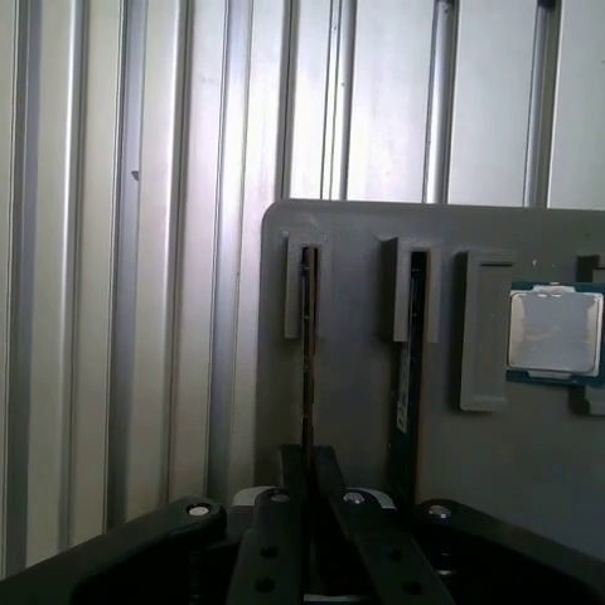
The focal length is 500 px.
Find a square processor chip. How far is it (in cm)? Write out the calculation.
Position in the image: (560, 320)
Edges: (556, 384), (561, 283)
Apparent size = √((561 - 556)² + (384 - 283)²) = 101 px
Actual size ≈ 3.7 cm
Distance = focal length × actual size / apparent size = 500 × 3.7 / 101 = 18.3 cm
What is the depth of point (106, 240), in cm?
19.2
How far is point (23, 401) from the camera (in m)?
0.20
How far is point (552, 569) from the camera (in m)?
0.08
